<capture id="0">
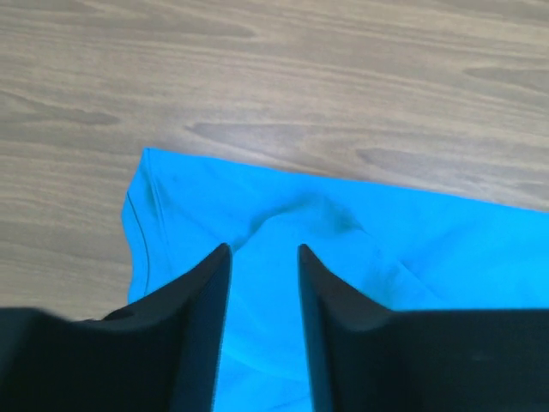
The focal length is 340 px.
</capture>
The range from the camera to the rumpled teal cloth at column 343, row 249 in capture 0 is 235 millimeters.
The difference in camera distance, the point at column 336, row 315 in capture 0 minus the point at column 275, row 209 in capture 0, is -165 millimeters.
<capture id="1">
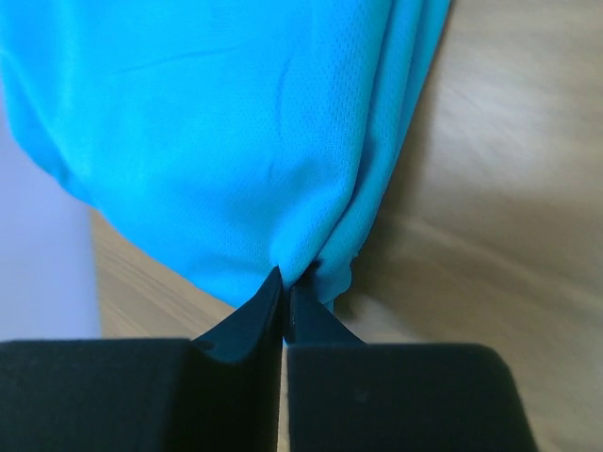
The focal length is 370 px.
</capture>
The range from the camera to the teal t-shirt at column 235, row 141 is 149 millimeters.
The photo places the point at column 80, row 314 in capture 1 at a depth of 352 millimeters.
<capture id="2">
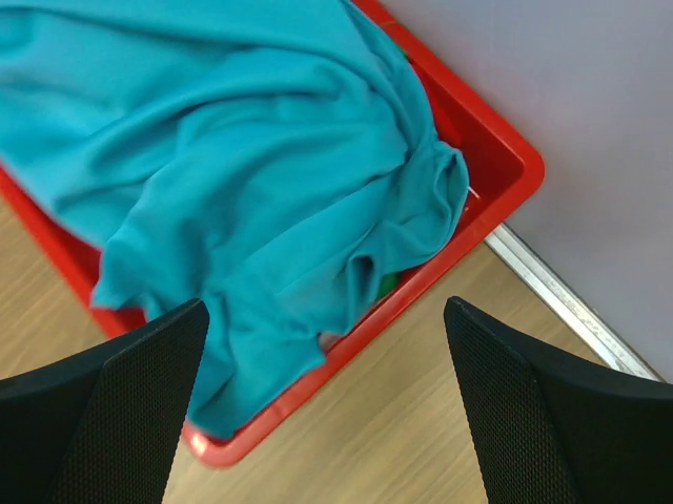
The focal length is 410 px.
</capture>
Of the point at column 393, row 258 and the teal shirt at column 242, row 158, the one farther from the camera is the point at column 393, row 258.
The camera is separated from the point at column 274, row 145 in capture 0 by 237 millimeters.
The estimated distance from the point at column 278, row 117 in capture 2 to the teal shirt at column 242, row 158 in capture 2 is 31 millimeters.
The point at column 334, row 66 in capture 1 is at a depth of 115 millimeters.
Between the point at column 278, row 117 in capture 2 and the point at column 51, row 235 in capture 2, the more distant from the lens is the point at column 51, row 235 in capture 2.
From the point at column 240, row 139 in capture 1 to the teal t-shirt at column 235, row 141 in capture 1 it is 3 millimeters.
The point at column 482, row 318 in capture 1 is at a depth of 126 millimeters.
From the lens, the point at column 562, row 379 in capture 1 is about 116 millimeters away.
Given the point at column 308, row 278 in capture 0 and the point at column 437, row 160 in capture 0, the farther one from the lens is the point at column 437, row 160 in capture 0.
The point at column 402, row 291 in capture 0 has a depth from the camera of 234 millimeters.
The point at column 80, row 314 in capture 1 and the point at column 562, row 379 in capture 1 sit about 381 millimeters from each other.
